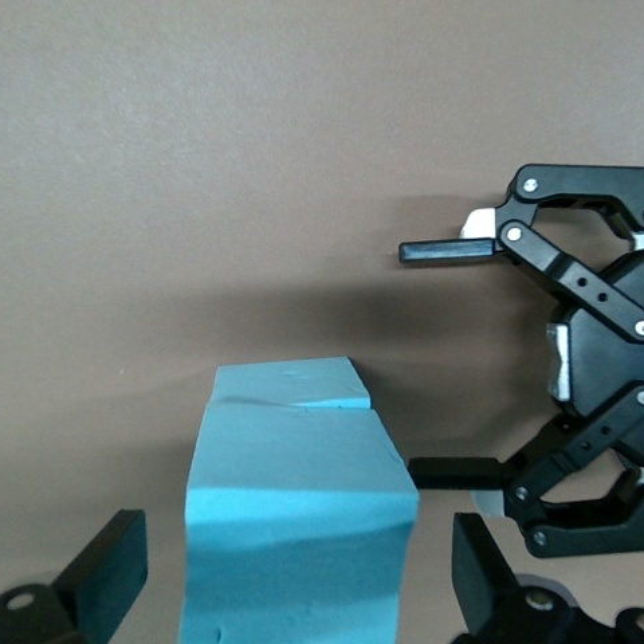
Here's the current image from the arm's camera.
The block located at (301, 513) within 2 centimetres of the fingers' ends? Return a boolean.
false
